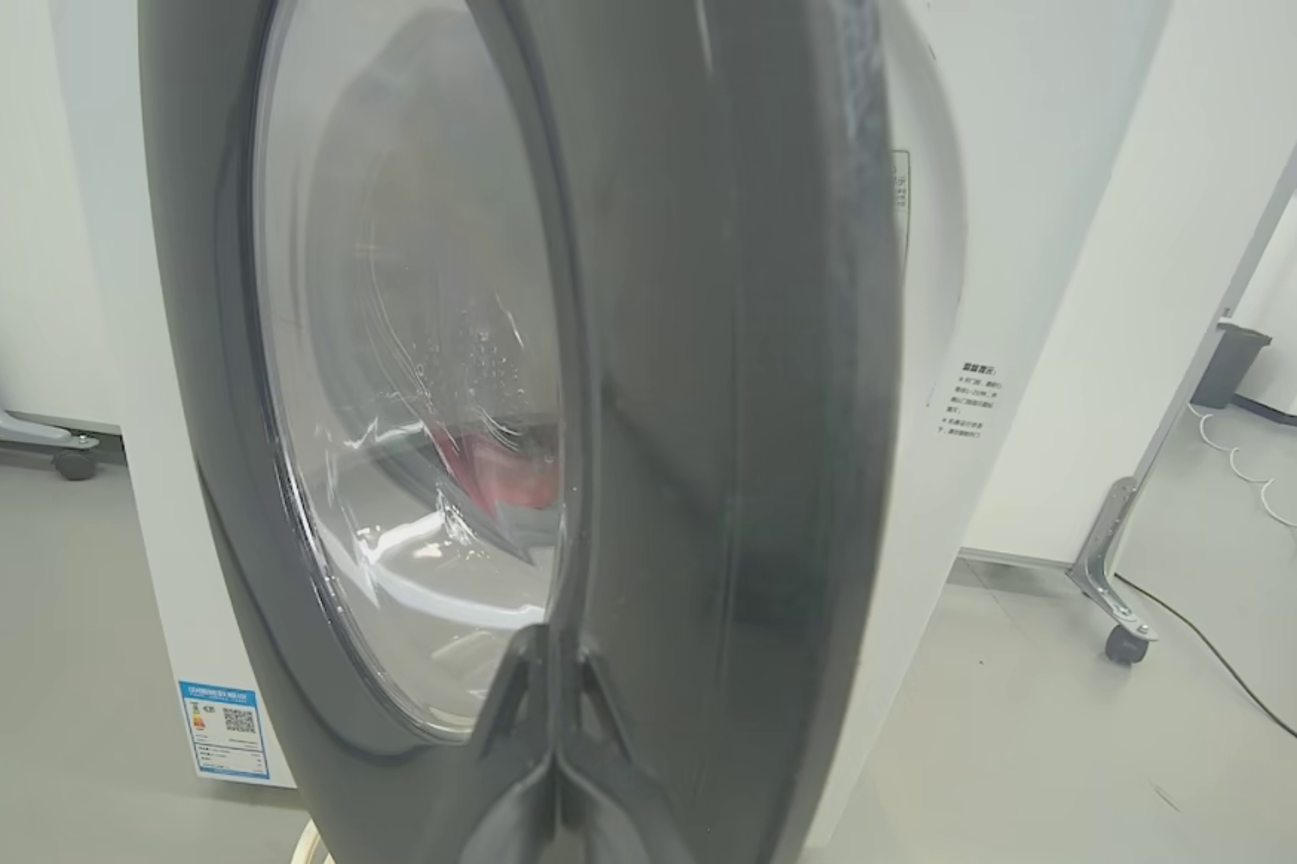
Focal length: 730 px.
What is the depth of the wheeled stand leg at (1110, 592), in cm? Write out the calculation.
True size ≈ 22.3 cm
Edge pixels: (1101, 508), (1119, 662)
Apparent size = √((1119 - 1101)² + (662 - 508)²) = 155 px
Distance from the camera = focal length · true size / apparent size = 730 · 22.3 / 155 = 105.0 cm
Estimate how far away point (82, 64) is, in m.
0.369
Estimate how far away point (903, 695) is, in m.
0.853
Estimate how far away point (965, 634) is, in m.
0.985
